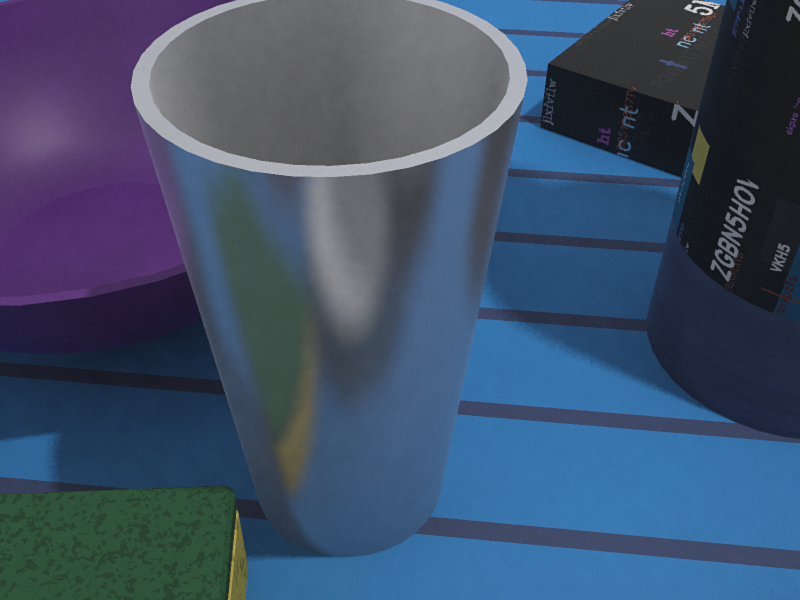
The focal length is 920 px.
- Is it the cup at pixel x=339, y=249 or pixel x=414, y=517 that's closer to the camera?
- the cup at pixel x=339, y=249
- Between pixel x=27, y=252 and the cup at pixel x=339, y=249, what's the distance? A rough figure will do.
- 0.19m
- how far away is pixel x=538, y=60 from the camera in this shot
A rough figure will do.
- 0.41m
- What's the depth to pixel x=27, y=252? A rough figure will do.
- 0.30m
- From the camera, how far is pixel x=5, y=500? A rough figure will do.
- 0.19m
- how about pixel x=327, y=457, is it farther than 0.1m from the camera
(yes/no)
- yes
